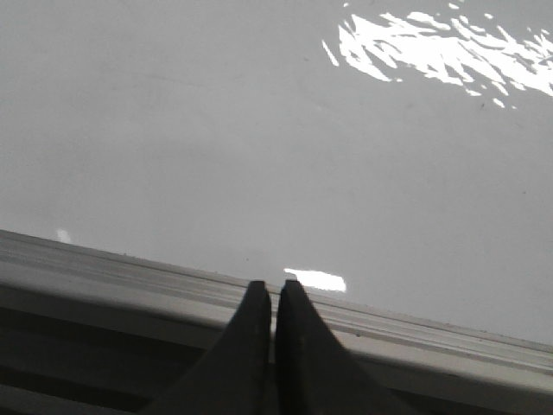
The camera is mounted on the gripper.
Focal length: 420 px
> Estimate the camera's range to the spot at pixel (20, 282).
A) 575 millimeters B) 378 millimeters C) 164 millimeters D) 249 millimeters
C) 164 millimeters
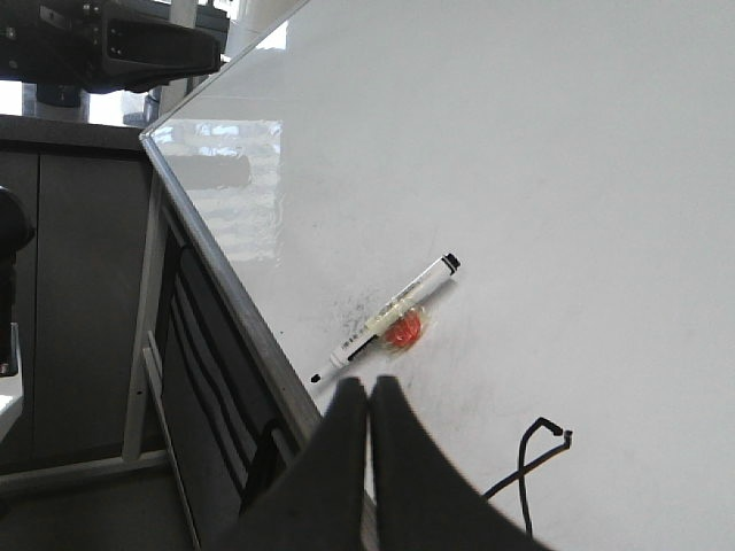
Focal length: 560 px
> Estimate the camera's range to the spot at pixel (54, 498).
A) 660 millimeters B) 1247 millimeters
B) 1247 millimeters
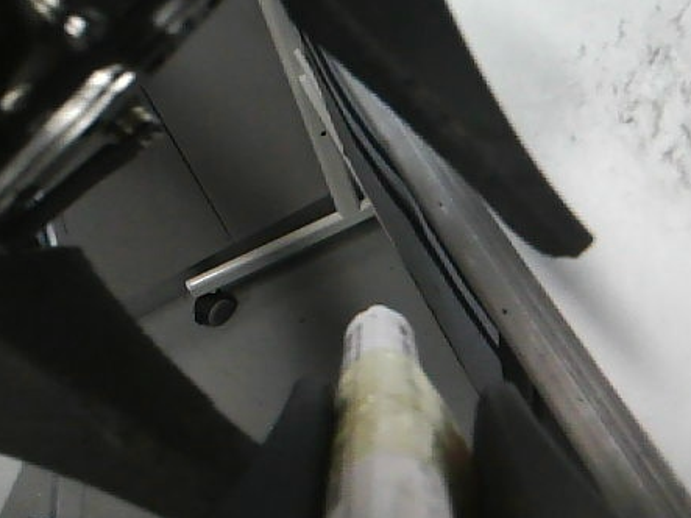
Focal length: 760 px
> Estimate the camera's range to the spot at pixel (230, 498).
A) 27 millimeters B) 15 millimeters C) 84 millimeters D) 47 millimeters
C) 84 millimeters
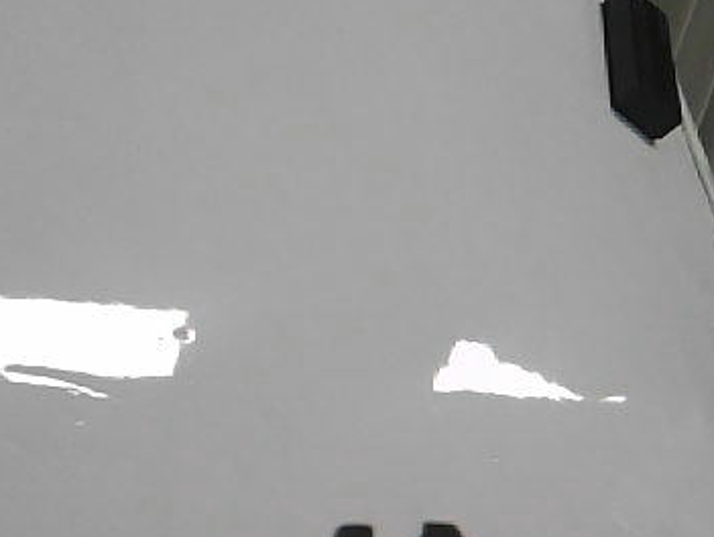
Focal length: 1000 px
> Estimate the camera's range to the spot at pixel (289, 49).
A) 731 millimeters B) 1104 millimeters C) 483 millimeters
C) 483 millimeters
